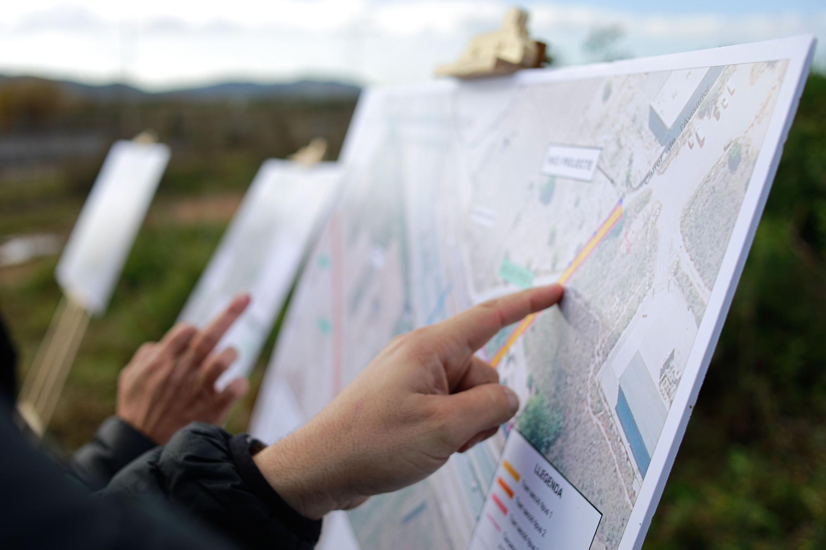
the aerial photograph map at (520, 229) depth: 77.9 centimetres
